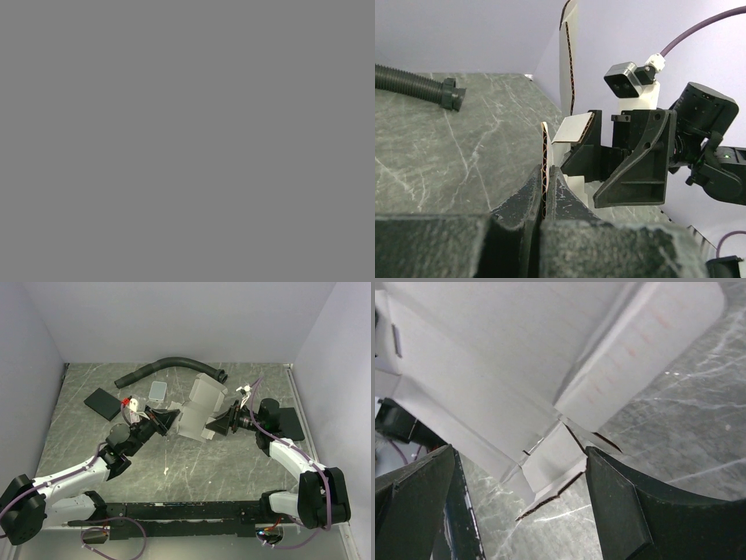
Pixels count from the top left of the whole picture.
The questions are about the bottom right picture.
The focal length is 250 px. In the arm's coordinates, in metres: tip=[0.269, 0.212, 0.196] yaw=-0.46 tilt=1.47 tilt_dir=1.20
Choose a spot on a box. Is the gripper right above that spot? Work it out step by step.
Box: at (557, 468)
Where the gripper would land: (547, 465)
Offset right in the picture: about 0.007 m
Offset up in the picture: about -0.002 m
Picture right, in the arm's axes = (cos(yaw), sin(yaw)) = (cos(-0.46), sin(-0.46)) = (0.896, -0.444)
Picture up, in the arm's axes = (-sin(yaw), cos(yaw)) = (0.444, 0.896)
Move = offset right * picture right + offset up * picture up = 0.007 * (0.896, -0.444) + (-0.002) * (0.444, 0.896) = (0.005, -0.005) m
Target = tip + move = (0.269, 0.212) + (0.005, -0.005) = (0.274, 0.207) m
Distance to move = sqrt(0.005^2 + (-0.005)^2) = 0.007 m
Lined up (within 0.02 m)? 0.007 < 0.02, so yes
